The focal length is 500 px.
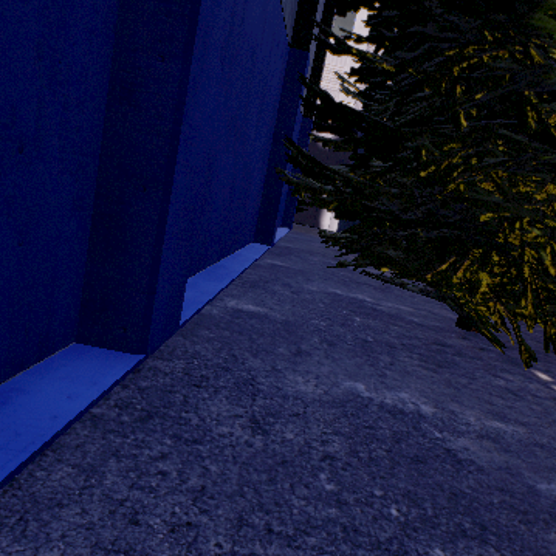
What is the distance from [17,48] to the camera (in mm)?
2514

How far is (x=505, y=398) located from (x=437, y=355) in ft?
3.90

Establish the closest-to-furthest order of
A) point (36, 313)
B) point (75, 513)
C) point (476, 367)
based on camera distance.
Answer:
point (75, 513) → point (36, 313) → point (476, 367)

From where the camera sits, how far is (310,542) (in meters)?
2.06

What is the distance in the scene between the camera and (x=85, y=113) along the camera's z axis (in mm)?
3269

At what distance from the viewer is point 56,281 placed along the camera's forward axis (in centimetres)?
331

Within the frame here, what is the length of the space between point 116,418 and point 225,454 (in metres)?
0.66

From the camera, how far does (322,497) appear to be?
94.3 inches

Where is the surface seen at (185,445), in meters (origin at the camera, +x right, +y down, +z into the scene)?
(-0.49, 0.90, 2.69)

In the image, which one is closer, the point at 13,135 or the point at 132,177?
the point at 13,135

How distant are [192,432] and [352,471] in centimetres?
92

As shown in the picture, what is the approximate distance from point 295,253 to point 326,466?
11.0 metres

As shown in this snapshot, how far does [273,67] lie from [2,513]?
10.3 m

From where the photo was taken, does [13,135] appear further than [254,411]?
No

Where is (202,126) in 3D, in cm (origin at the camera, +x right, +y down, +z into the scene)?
(-58, -119, 406)

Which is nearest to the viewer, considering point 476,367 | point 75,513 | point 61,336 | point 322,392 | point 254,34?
point 75,513

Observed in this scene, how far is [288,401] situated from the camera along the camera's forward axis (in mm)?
3496

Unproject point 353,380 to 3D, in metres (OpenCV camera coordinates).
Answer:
(0.67, 0.89, 4.20)

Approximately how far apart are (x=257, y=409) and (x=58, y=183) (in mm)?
1845

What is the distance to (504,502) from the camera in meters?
2.61

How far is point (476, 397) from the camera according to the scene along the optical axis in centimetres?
433

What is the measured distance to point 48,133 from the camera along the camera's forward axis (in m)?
2.91

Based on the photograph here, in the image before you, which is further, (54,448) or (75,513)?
(54,448)
